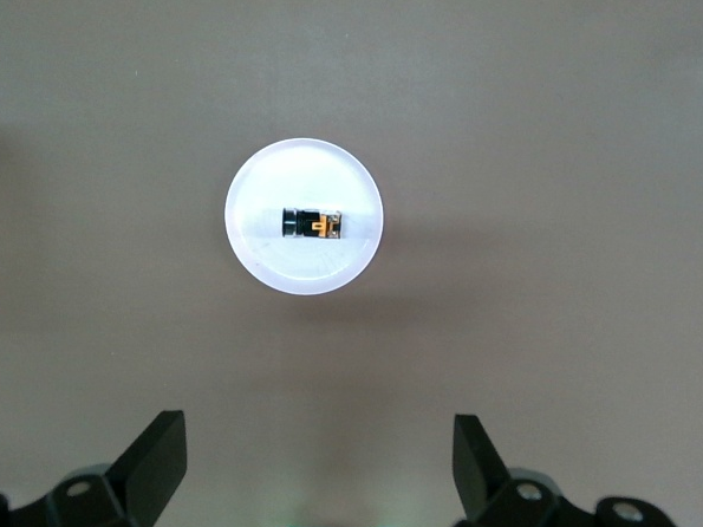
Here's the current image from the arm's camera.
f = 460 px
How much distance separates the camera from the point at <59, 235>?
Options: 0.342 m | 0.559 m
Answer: 0.559 m
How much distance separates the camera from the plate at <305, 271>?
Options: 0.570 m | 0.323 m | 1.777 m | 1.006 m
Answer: 0.570 m
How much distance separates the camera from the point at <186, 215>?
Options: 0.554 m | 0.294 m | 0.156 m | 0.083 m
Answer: 0.554 m
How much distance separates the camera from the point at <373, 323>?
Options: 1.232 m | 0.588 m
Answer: 0.588 m
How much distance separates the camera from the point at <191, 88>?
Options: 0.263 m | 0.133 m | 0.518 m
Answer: 0.518 m
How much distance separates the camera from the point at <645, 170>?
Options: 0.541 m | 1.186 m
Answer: 0.541 m
